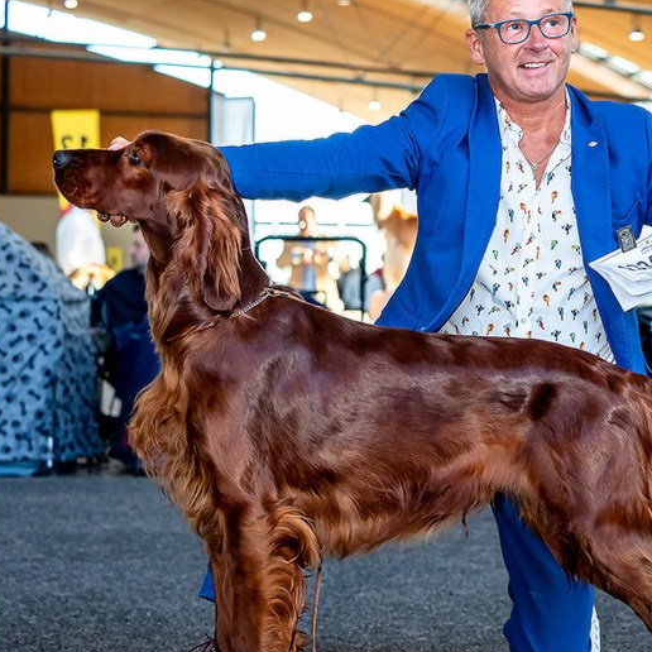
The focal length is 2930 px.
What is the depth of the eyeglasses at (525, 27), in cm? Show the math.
Endpoints: (474, 31), (574, 17)
Physical span ≈ 16.5 cm
Span in pixels = √((574 - 474)² + (31 - 17)²) = 101 px
Distance = focal length · physical span / span in pixels = 2930 · 16.5 / 101 = 478.7 cm
